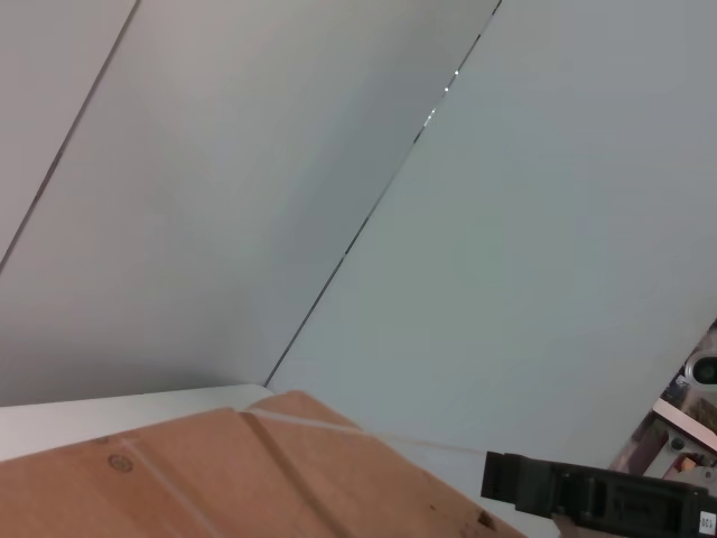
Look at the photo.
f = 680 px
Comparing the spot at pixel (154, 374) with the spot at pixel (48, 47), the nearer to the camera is the spot at pixel (48, 47).
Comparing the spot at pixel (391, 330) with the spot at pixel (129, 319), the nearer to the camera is the spot at pixel (129, 319).
